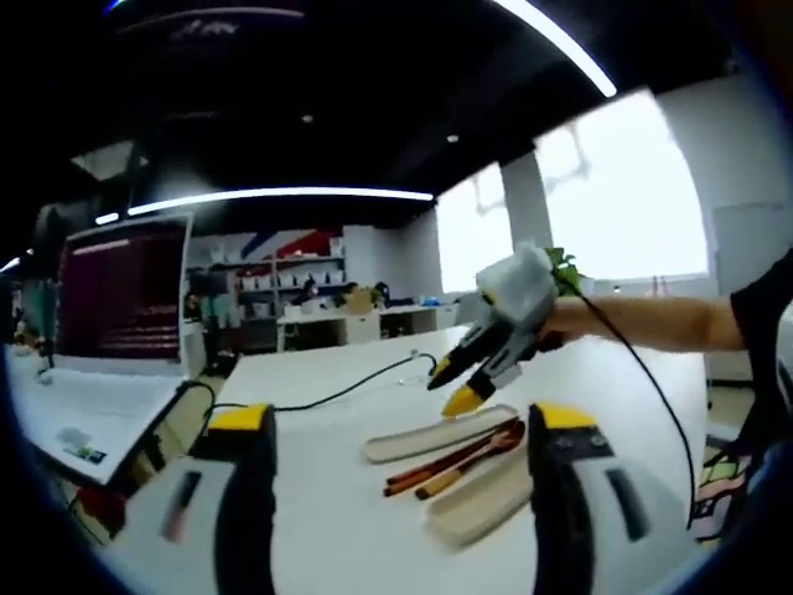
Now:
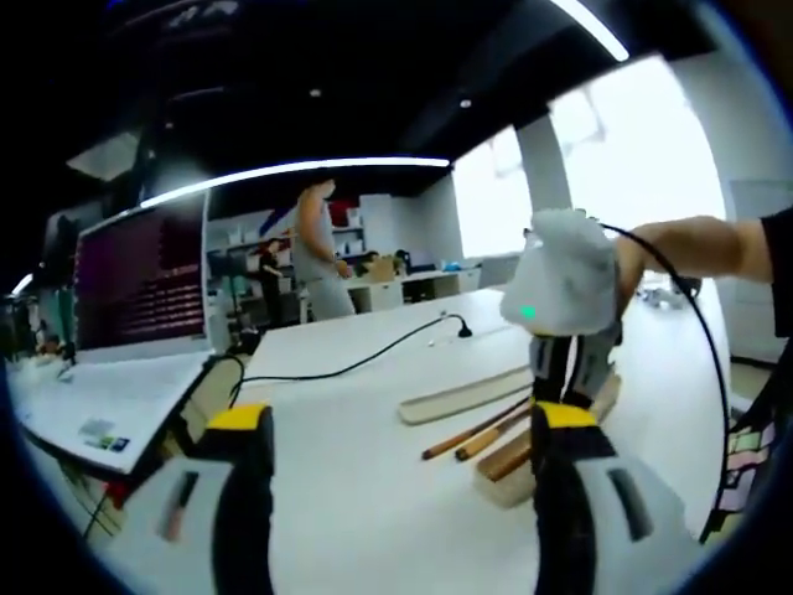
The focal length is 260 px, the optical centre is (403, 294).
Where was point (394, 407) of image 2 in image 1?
[360, 444]
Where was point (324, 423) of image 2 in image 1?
[291, 455]
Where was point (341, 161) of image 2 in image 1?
[327, 189]
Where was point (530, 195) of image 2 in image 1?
[511, 231]
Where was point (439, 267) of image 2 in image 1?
[417, 301]
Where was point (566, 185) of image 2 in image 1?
[548, 222]
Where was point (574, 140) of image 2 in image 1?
[557, 176]
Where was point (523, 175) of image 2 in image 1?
[505, 211]
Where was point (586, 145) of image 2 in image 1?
[570, 183]
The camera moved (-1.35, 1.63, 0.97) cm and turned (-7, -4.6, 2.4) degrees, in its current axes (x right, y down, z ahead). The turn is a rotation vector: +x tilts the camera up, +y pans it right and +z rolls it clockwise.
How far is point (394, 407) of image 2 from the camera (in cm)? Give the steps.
Match in image 1: (360, 444)
Lens distortion: too large to triangulate
Estimated depth: about 34.7 cm
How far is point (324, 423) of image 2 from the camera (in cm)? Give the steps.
Match in image 1: (291, 455)
Lens distortion: too large to triangulate
Estimated depth: about 31.3 cm
